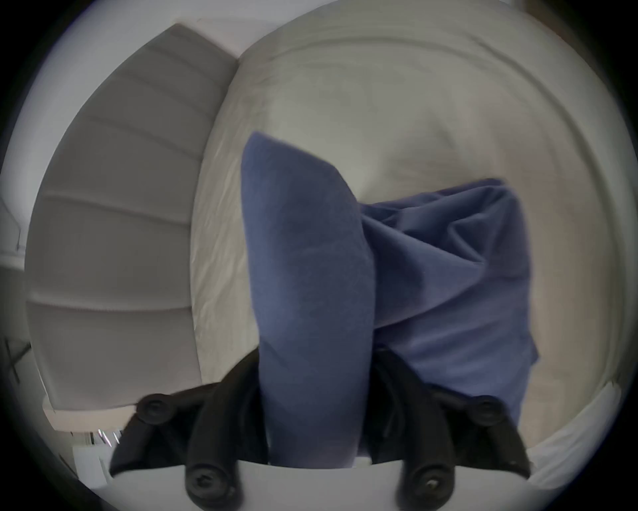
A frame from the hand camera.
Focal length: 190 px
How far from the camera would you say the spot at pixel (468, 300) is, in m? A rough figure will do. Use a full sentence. Measured from the camera, the spot at pixel (468, 300) is 0.11 m away.
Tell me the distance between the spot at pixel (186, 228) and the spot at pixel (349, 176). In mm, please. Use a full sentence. The distance separating the spot at pixel (186, 228) and the spot at pixel (349, 176) is roughly 310 mm.
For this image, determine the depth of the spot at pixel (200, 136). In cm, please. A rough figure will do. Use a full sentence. The spot at pixel (200, 136) is at a depth of 33 cm.
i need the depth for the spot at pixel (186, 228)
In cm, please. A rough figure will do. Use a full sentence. The range from the camera to the spot at pixel (186, 228) is 30 cm.
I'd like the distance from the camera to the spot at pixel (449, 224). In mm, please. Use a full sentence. The z-distance from the camera to the spot at pixel (449, 224) is 112 mm.
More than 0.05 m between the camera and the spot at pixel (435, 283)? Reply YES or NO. YES
